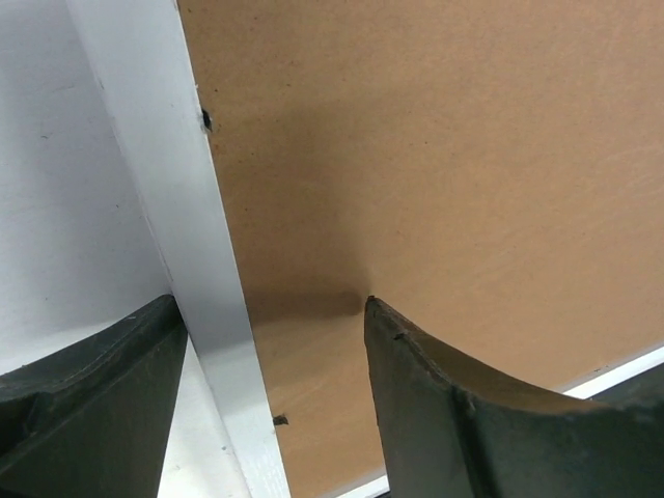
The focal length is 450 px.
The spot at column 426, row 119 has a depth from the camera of 13 cm.
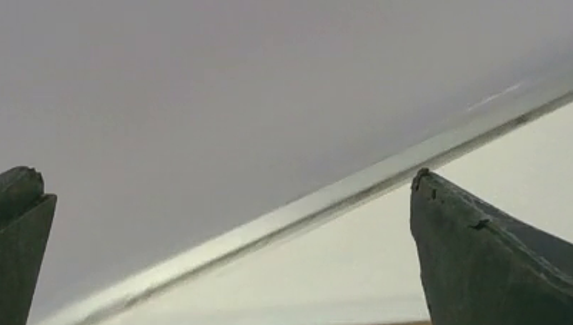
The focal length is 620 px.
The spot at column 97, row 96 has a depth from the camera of 43 cm.
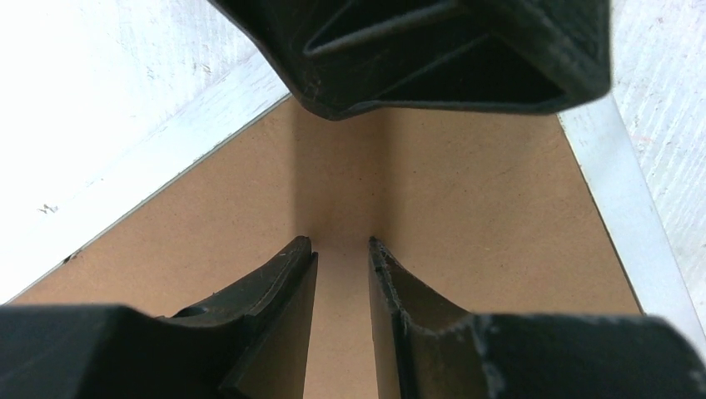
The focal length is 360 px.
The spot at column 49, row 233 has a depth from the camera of 19 cm.
